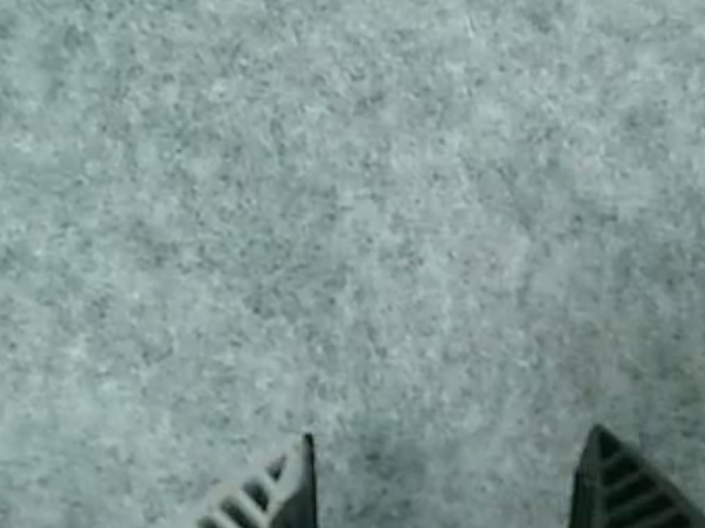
Operator: Tell me the distance between the camera and the point at (364, 217).
Options: 0.087m | 0.156m
Robot: 0.156m
Operator: What's the length of the vector from the point at (350, 516) to the point at (364, 217)?
Options: 0.023m | 0.049m | 0.016m | 0.033m
Robot: 0.049m
Operator: Compute the depth of the point at (404, 308) in camera coordinates.
Options: 0.153m | 0.078m | 0.592m | 0.301m
Robot: 0.153m
Operator: Need depth of the point at (350, 516) from the camera.
Options: 0.510m | 0.272m | 0.145m | 0.958m
Robot: 0.145m
Operator: how far away is the point at (188, 221) from the point at (404, 308)
Options: 0.037m | 0.062m
Robot: 0.037m
Operator: Work out how far the point at (258, 217) is from the camera's viewpoint.
Options: 0.071m | 0.155m
Robot: 0.155m
